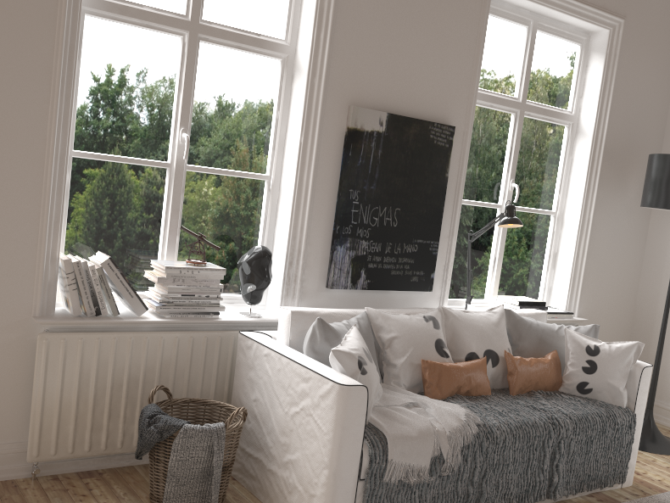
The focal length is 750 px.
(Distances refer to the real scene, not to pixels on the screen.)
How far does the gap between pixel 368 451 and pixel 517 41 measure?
2854 mm

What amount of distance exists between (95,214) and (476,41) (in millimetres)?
2209

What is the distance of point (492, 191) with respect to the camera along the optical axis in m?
4.62

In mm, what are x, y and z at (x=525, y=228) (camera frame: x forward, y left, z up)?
(4839, -1232, 148)

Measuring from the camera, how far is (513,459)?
10.5 ft

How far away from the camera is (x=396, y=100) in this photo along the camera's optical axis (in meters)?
3.86

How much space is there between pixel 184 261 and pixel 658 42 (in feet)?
11.6

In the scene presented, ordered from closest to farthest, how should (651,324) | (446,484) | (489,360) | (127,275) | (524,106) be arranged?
(446,484) < (127,275) < (489,360) < (524,106) < (651,324)

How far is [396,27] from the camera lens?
12.4 ft

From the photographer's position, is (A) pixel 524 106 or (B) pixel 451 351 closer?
(B) pixel 451 351

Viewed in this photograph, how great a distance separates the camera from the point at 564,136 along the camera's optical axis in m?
4.91

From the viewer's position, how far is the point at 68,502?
2.91 m

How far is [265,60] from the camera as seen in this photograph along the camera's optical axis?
3.65m

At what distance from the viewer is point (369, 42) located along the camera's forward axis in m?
3.71

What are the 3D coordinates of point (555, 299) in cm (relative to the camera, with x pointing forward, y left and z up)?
(498, -147, -32)

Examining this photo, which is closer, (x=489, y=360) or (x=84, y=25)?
(x=84, y=25)

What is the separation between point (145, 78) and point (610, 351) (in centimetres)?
259

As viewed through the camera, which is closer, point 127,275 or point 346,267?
point 127,275

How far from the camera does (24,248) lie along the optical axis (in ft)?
9.73

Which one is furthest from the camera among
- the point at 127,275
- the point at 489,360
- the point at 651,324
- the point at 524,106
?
the point at 651,324

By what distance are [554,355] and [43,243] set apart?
2.49 m

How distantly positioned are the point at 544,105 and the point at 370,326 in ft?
7.12

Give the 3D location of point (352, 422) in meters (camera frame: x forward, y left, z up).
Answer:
(2.73, -0.06, -0.62)
